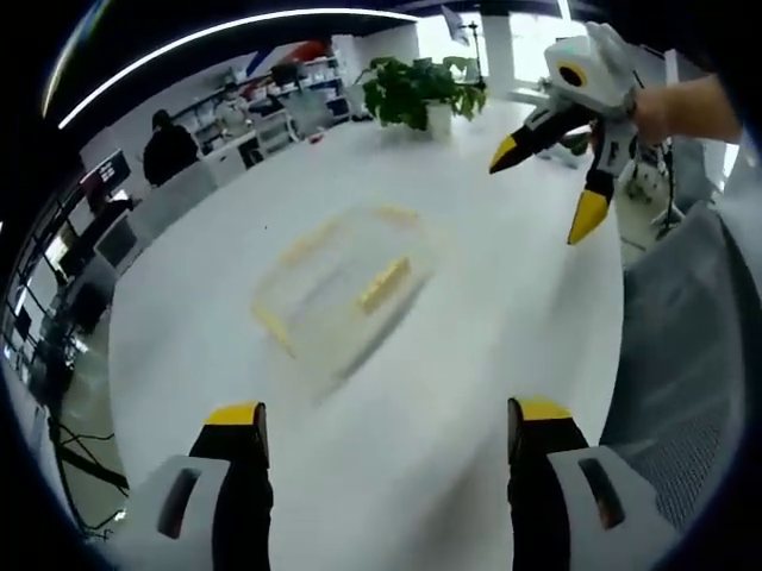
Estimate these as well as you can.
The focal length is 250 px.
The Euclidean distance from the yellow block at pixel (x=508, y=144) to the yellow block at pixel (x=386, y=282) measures 20 cm.
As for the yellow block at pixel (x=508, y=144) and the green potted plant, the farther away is the green potted plant.
